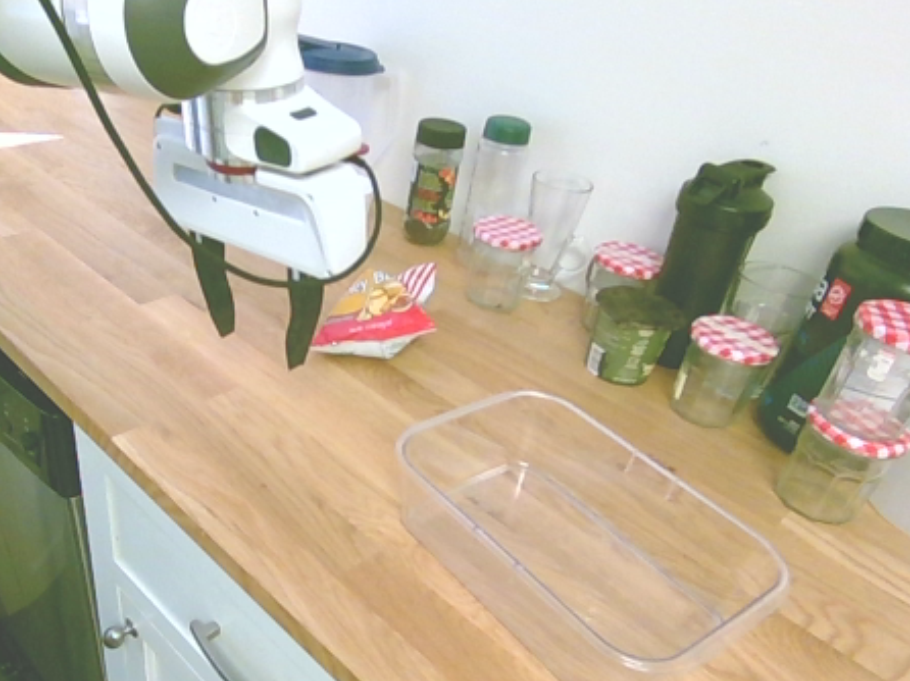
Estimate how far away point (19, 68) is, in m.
0.488
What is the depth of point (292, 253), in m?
0.585
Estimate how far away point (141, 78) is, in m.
0.445
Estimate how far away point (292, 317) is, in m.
0.630
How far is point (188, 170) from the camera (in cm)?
61.9
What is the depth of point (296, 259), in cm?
58.6
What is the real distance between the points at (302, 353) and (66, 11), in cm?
30.1
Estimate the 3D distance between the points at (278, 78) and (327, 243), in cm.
11.2
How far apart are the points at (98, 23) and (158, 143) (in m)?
0.195
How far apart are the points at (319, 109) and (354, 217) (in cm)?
7.8
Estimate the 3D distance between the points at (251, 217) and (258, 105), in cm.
8.7
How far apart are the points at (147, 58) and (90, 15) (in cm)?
3.9
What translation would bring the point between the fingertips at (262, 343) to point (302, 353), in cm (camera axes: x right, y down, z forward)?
3.7, 1.3, -3.2
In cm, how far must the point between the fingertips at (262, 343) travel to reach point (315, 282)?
9.8
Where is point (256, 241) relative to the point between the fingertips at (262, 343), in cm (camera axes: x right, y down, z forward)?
0.4, -6.7, -8.5
